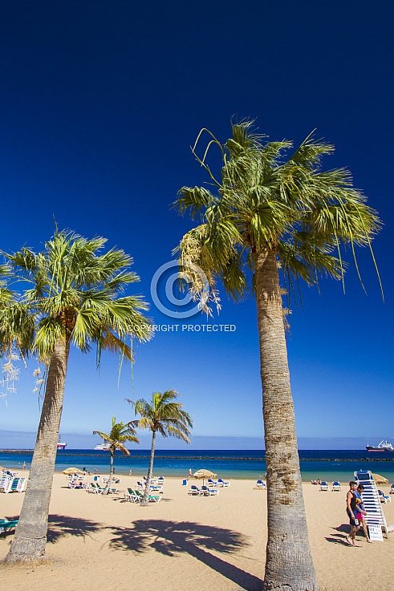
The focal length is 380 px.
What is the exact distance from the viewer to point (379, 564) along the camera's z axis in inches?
322

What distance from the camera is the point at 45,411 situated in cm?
774

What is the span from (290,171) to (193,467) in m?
76.0

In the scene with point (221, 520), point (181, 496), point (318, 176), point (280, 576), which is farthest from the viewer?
point (181, 496)

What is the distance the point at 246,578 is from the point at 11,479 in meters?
20.1

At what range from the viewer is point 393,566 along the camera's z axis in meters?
7.98

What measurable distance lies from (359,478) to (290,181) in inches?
529

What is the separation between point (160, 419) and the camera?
61.6ft

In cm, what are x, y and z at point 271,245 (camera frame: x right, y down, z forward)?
(134, -91, 689)

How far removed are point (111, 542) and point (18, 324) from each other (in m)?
6.17

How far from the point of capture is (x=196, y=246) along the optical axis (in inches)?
267

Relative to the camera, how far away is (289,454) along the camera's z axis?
5.73 m

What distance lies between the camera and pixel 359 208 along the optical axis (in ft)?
21.3

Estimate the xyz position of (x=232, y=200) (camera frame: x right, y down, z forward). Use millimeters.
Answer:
(607, -1653, 6584)

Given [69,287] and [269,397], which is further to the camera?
[69,287]

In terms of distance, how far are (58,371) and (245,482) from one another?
32.0 m

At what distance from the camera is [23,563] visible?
7.10 meters

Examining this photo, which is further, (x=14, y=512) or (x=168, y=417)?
(x=168, y=417)

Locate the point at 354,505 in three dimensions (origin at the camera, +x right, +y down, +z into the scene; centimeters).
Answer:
(420, 562, 1029)

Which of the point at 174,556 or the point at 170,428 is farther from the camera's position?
the point at 170,428

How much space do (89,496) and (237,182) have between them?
21.3 metres

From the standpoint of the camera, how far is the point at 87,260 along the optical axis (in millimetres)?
8376

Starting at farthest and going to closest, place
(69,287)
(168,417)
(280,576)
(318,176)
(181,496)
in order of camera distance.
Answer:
1. (181,496)
2. (168,417)
3. (69,287)
4. (318,176)
5. (280,576)
